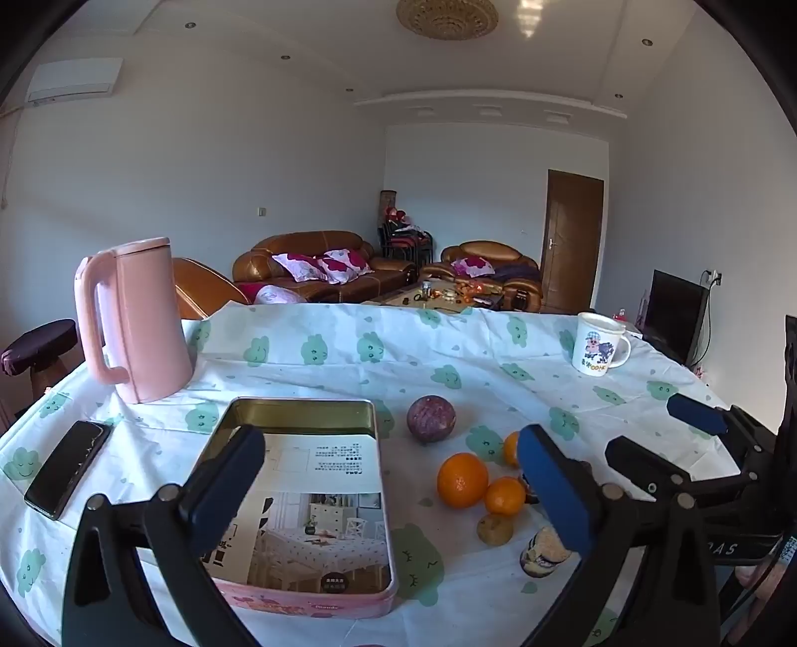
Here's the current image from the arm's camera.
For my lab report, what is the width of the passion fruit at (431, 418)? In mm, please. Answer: Roughly 50 mm
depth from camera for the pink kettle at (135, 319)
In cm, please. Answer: Roughly 29.2 cm
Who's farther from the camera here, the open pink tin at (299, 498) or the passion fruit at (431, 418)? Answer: The passion fruit
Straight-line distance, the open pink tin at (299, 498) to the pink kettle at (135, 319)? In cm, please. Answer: Roughly 30.7 cm
